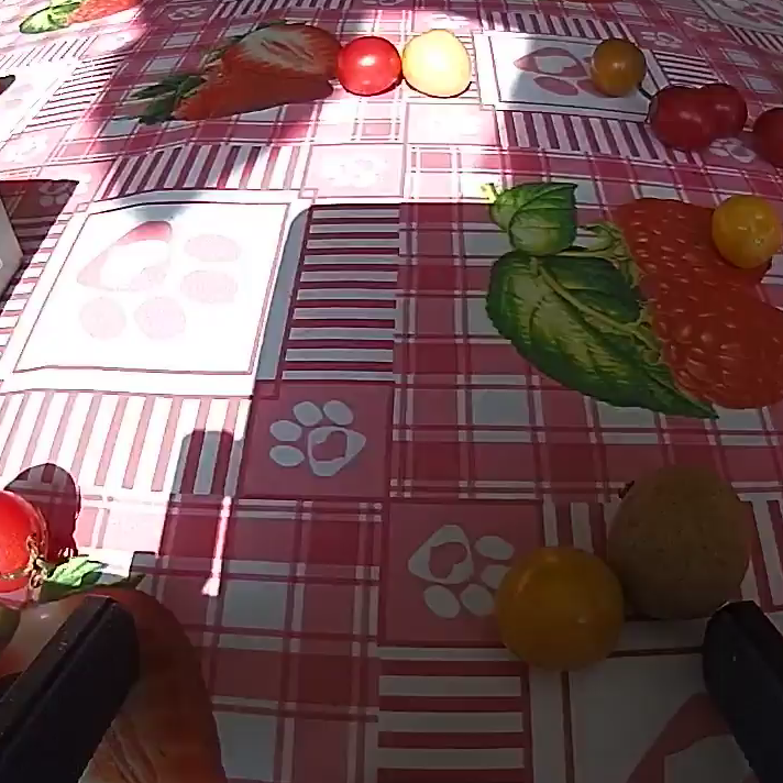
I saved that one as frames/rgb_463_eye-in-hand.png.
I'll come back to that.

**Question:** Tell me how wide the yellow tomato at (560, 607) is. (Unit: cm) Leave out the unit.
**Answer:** 2.0

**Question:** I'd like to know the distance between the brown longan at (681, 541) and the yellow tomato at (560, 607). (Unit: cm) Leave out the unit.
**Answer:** 2.3

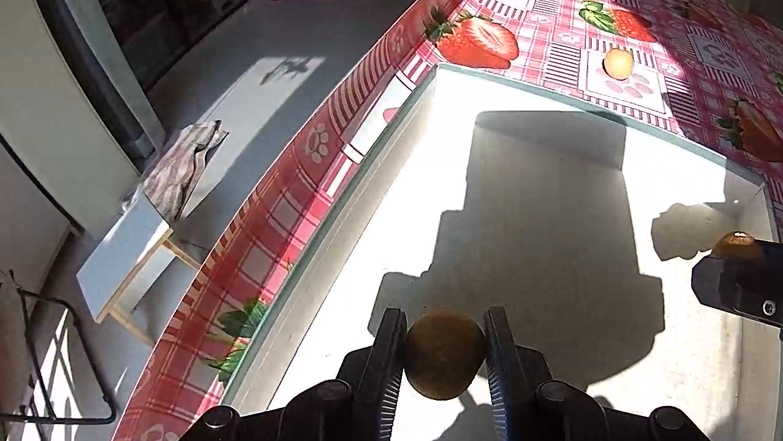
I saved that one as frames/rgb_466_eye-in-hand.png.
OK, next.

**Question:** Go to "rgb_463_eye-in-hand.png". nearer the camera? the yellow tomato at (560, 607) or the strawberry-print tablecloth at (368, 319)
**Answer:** yellow tomato

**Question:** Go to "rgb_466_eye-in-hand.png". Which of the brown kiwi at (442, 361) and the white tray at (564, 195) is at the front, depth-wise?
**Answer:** brown kiwi

